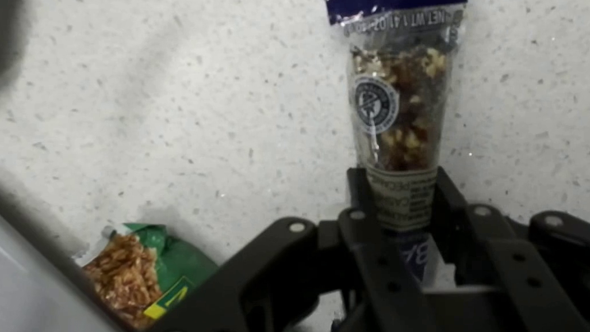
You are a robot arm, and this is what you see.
Which is the closer of the two, the snack bar at (400, 109) or the spot at (225, 236)? snack bar at (400, 109)
Please compute the straight-line distance between the spot at (225, 236) and the tray at (8, 287). Use meters. Just the number. 0.119
Find the difference in distance from the camera, the tray at (8, 287) versus the partly covered green packet at (146, 279). Use meters. Just the number. 0.042
